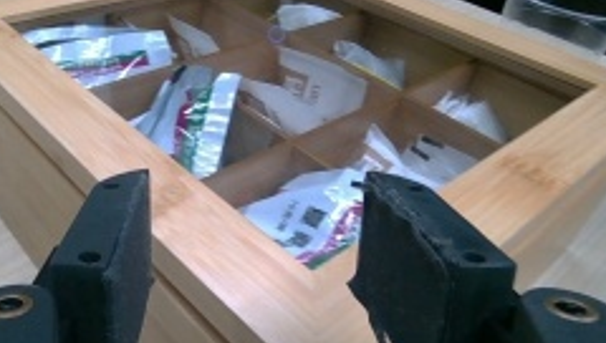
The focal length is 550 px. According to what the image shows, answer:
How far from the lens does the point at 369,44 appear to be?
13.15 inches

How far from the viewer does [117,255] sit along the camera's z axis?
7.6 cm

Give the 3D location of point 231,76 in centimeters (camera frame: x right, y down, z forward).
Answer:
(-2.9, -3.8, 22.0)

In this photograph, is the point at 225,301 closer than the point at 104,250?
No

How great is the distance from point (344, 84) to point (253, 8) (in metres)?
0.13

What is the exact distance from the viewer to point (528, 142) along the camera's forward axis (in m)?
0.20

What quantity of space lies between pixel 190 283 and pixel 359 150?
0.412 ft

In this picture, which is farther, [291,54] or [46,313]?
[291,54]

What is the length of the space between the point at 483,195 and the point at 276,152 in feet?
0.23

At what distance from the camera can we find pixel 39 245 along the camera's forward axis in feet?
0.69

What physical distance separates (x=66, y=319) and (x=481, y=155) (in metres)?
0.19

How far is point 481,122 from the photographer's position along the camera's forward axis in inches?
10.64

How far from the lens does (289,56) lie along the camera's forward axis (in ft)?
0.90

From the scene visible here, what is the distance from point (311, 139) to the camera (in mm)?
216

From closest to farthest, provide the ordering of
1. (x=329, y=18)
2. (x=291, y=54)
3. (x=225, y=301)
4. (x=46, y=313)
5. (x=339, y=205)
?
(x=46, y=313)
(x=225, y=301)
(x=339, y=205)
(x=291, y=54)
(x=329, y=18)

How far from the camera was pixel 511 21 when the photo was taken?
0.35m

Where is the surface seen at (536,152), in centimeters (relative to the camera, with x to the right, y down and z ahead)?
(7.7, -0.6, 19.8)

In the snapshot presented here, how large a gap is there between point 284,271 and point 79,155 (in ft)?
0.23

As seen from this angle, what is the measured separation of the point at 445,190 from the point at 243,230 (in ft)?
0.21

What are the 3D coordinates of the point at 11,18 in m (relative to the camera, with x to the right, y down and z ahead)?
(-0.130, -0.069, 0.229)

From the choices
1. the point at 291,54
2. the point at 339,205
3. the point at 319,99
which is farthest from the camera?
the point at 291,54

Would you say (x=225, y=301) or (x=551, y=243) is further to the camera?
(x=551, y=243)

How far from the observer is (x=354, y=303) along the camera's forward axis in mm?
131
